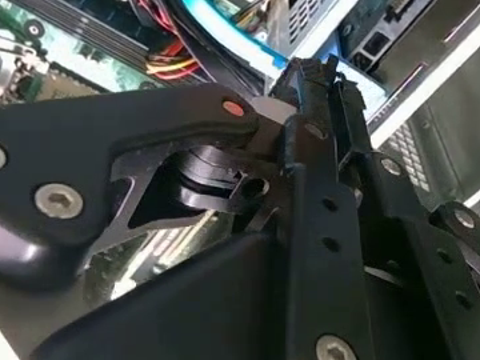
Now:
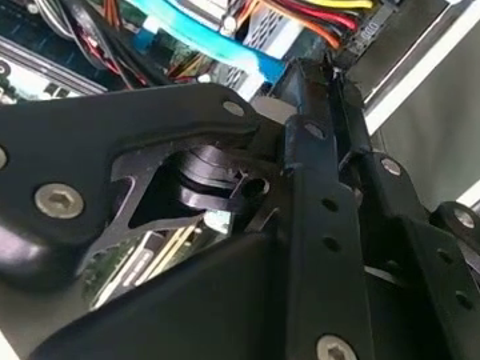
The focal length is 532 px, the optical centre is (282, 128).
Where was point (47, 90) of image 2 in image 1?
[81, 52]
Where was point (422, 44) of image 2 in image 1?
out of view
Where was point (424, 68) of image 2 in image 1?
out of view
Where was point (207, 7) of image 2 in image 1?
out of view
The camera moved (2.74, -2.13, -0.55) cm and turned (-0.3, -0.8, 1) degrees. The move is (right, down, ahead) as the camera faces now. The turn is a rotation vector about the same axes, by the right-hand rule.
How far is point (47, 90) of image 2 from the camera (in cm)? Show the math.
Same point in image 1: (81, 52)
Lens distortion: small
With the camera's turn undone = (81, 52) rotated by (0.3, 0.8, -1) degrees = (88, 53)
Parallax in x = 88 - 47 = 41 px
Pixels from centre = 88 - 282 = -194 px
Depth = (focal length * move right - pixels from centre * move ahead) / parallax = (532 * 2.74 - (-194) * (-0.55)) / 41 = (1457.68 - 106.7) / 41 = 1350.98 / 41 = 33.0 cm
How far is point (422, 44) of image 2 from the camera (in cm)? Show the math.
Same point in image 1: out of view, so can't triangulate
Depth: about 15.9 cm
